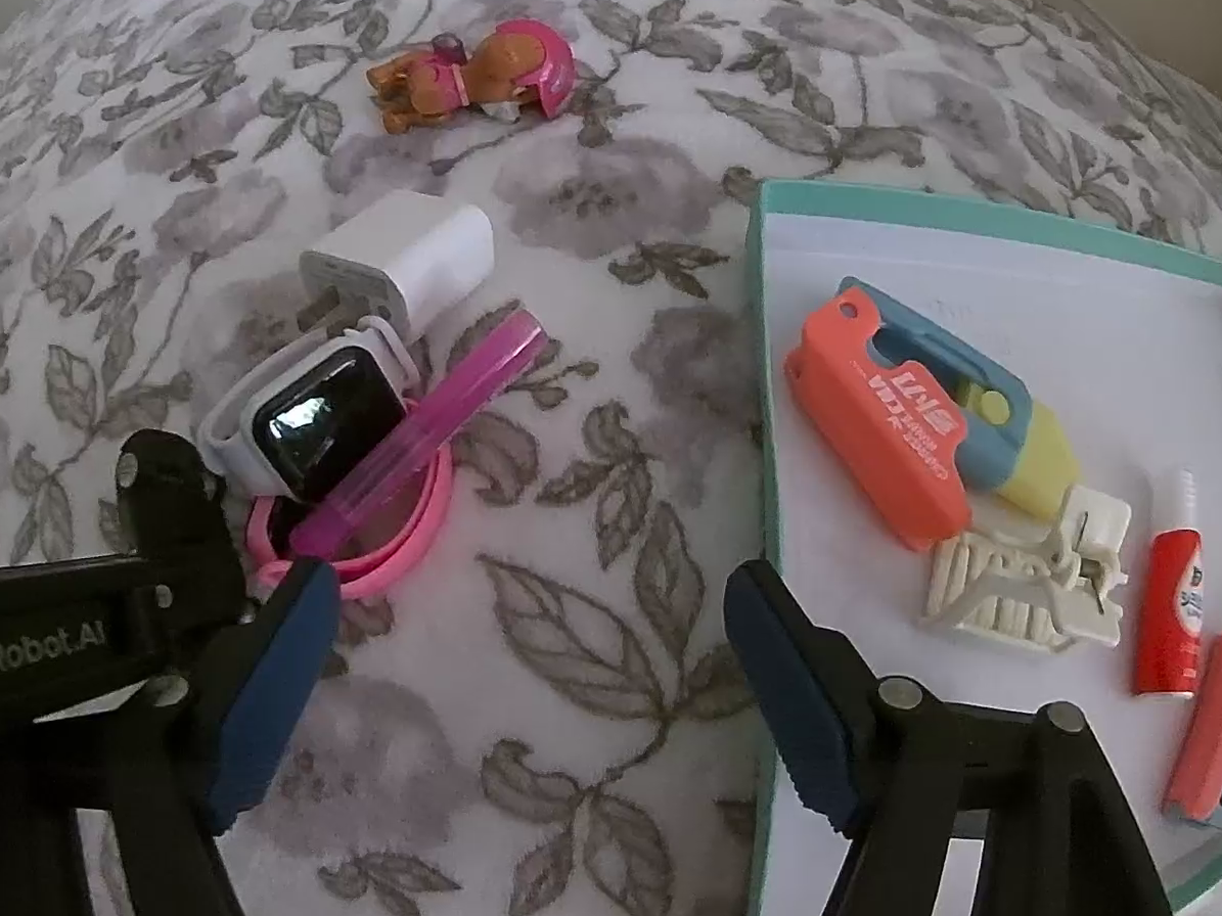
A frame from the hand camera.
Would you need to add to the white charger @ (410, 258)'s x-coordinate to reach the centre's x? yes
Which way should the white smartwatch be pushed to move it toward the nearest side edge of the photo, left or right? left
